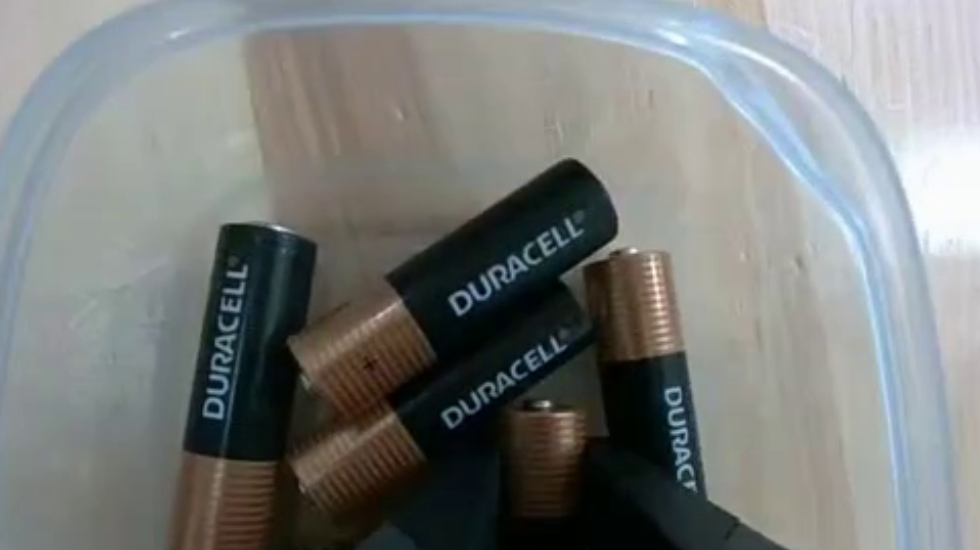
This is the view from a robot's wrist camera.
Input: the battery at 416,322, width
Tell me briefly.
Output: 1.5 cm
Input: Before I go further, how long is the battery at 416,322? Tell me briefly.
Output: My estimate is 5.0 cm.
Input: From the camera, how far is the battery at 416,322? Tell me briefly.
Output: Depth: 9.3 cm.
